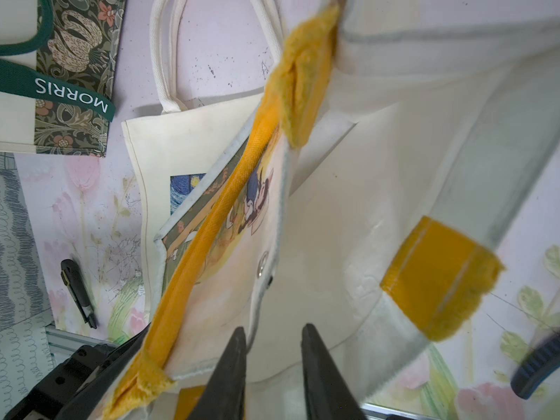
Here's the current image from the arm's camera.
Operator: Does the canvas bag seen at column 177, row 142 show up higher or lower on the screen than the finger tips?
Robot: higher
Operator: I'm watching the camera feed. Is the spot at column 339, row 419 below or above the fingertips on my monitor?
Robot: below
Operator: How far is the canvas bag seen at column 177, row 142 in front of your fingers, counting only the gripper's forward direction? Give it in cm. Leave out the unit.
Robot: 29.1
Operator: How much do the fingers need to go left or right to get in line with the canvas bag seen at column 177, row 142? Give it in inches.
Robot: left 5.6
